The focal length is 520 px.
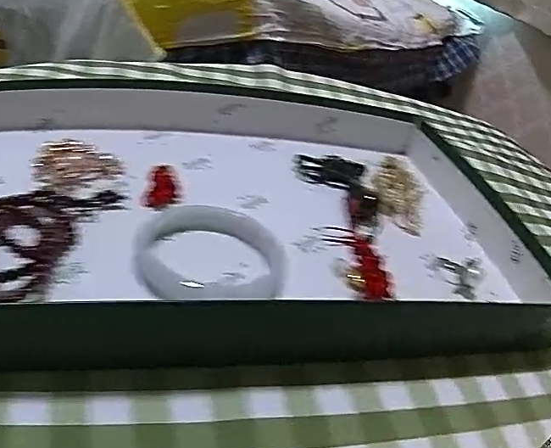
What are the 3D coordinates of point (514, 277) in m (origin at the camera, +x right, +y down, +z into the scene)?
(0.149, 0.026, 0.300)

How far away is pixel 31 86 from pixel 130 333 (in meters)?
0.216

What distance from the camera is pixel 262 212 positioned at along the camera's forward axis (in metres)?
0.290

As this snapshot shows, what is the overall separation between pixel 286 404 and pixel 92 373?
0.242 ft

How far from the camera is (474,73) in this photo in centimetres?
166.6

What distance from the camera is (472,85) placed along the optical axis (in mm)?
1686

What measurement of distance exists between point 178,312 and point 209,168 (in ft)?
0.531

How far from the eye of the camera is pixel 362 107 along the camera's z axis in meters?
0.394

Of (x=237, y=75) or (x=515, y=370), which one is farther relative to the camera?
(x=237, y=75)

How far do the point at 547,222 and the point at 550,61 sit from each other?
1403 mm

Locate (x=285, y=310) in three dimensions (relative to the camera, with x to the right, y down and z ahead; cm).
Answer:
(0.4, 3.0, 18.2)

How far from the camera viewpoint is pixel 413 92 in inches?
54.47

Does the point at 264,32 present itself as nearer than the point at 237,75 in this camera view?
No

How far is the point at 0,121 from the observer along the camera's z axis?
30.5cm

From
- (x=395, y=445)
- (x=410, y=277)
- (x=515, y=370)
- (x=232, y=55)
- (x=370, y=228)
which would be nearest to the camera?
(x=395, y=445)

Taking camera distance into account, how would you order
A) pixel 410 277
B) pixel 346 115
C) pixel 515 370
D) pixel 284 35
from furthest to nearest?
1. pixel 284 35
2. pixel 346 115
3. pixel 410 277
4. pixel 515 370

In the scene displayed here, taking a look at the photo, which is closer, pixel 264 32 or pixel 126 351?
pixel 126 351

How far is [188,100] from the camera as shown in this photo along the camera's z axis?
34.5cm

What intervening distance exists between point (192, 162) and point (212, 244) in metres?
0.082

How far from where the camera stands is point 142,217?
0.262 meters

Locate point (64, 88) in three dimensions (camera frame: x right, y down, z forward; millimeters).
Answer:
(-132, -93, 314)

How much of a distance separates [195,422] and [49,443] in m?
0.052

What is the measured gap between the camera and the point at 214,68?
21.05 inches
